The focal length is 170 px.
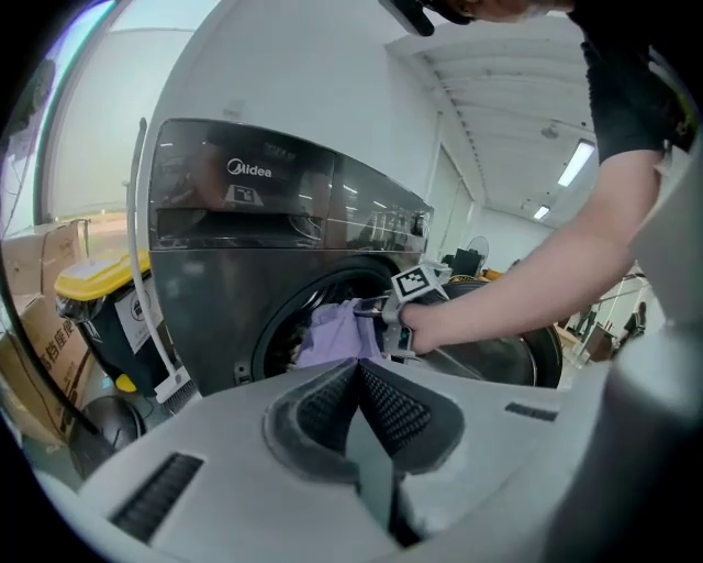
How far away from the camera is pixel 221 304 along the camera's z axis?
15.7 cm

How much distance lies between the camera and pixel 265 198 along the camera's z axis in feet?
0.50

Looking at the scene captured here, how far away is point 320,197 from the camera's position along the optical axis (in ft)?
0.64

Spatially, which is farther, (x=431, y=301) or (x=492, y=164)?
(x=492, y=164)

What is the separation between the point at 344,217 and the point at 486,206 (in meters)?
6.26

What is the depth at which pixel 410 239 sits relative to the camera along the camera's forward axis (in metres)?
0.38

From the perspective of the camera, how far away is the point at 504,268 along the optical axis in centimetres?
418.1

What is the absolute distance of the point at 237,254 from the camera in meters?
0.15

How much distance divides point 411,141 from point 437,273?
129.5cm

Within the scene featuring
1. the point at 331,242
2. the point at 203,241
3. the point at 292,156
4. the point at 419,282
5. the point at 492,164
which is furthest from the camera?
the point at 492,164

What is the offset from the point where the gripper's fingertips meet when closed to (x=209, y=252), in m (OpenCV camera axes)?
(-0.151, -0.079, 0.021)

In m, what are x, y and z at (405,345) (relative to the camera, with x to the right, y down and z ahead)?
(0.092, 0.121, 0.277)

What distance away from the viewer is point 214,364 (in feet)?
0.56

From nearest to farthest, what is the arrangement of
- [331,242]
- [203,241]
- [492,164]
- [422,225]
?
1. [203,241]
2. [331,242]
3. [422,225]
4. [492,164]

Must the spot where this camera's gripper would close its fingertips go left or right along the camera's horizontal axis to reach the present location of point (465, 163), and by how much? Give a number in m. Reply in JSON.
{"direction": "right", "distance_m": 2.061}

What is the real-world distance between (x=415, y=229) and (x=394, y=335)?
0.26 meters

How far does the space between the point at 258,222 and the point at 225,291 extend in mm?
85

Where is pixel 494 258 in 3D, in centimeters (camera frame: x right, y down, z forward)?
(447.9, -61.1, 434.4)

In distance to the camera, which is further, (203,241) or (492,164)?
(492,164)

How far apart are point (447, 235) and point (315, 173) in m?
3.90

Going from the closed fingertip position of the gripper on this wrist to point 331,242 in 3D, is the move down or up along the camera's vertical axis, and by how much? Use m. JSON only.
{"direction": "up", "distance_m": 0.105}

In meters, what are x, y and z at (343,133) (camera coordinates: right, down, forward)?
(-0.072, -0.919, 0.854)

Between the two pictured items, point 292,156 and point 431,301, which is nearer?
point 292,156

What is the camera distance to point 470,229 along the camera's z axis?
168.03 inches

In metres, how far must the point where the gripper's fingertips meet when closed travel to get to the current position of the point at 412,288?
0.20

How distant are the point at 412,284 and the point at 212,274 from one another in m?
0.29

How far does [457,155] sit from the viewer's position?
7.089 feet
